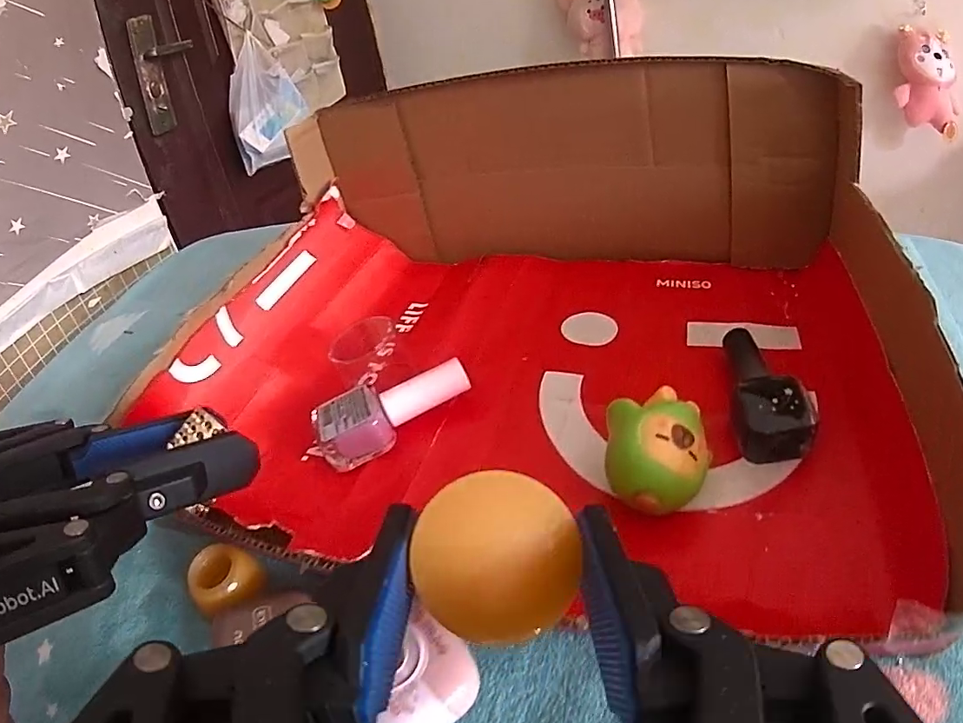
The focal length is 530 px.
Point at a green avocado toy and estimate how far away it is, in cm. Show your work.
Location: (656, 450)
Endpoints: (644, 403), (669, 513)
Span in pixels = √((669 - 644)² + (513 - 403)²) = 113 px
Physical span ≈ 4.1 cm
Distance = focal length × physical span / span in pixels = 530 × 4.1 / 113 = 19.2 cm
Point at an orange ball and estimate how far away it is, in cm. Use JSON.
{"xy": [496, 544], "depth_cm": 10.6}
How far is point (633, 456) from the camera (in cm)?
18.3
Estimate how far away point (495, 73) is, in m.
0.289
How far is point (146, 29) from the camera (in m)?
0.686
